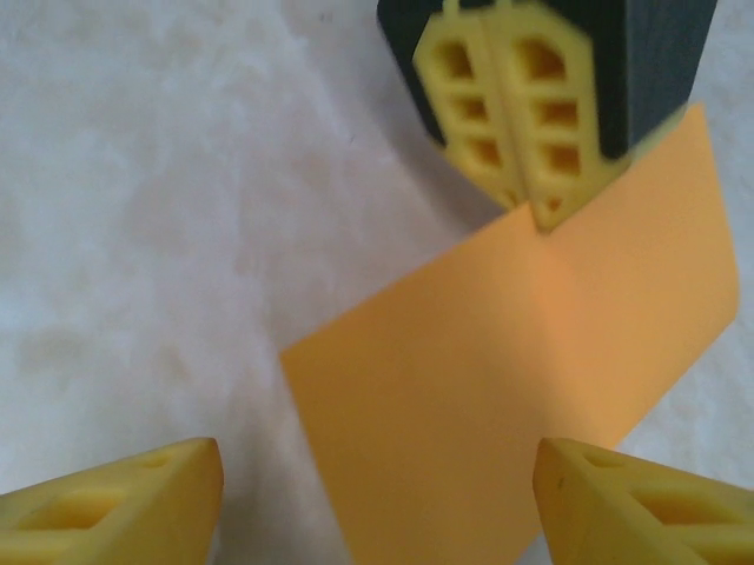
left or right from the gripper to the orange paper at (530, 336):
right
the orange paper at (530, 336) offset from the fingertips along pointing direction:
0.03 m
